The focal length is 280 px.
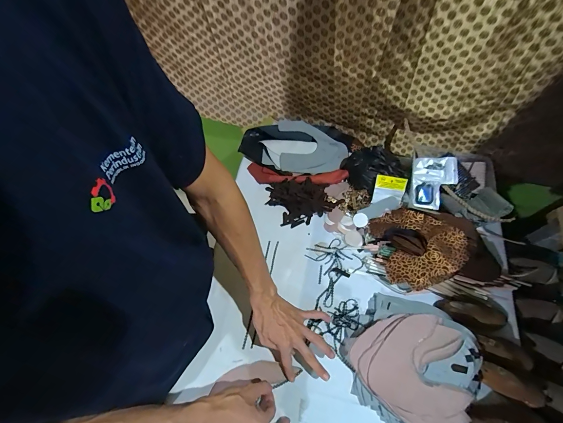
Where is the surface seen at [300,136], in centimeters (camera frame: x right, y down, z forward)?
(5.3, -20.7, 77.0)

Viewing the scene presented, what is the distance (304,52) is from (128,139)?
0.535 m

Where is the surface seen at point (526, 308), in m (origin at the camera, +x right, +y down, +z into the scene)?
(0.568, 0.225, 0.637)

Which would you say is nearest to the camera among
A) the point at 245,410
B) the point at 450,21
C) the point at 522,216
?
the point at 245,410

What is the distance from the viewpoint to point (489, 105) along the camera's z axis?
628 mm

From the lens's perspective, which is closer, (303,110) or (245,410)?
(245,410)

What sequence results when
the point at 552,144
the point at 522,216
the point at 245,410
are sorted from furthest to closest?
the point at 522,216 > the point at 552,144 > the point at 245,410

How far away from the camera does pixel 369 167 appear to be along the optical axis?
67.9 cm

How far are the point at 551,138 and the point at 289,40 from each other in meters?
0.658

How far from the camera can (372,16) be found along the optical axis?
541 mm

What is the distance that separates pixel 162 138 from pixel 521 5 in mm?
606

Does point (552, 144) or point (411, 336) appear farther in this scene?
point (552, 144)

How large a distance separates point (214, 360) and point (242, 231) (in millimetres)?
308

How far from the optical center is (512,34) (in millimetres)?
498

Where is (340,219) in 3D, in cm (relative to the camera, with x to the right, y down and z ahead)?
(14.8, 2.0, 69.1)

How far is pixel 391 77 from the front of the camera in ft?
2.082

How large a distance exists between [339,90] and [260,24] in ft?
0.778

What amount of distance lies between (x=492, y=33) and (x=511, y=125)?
247 mm

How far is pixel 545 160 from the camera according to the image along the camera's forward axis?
0.720 meters

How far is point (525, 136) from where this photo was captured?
0.666 meters

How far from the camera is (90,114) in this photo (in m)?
0.210

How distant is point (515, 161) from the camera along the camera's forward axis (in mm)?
750

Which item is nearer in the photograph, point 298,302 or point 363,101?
point 298,302
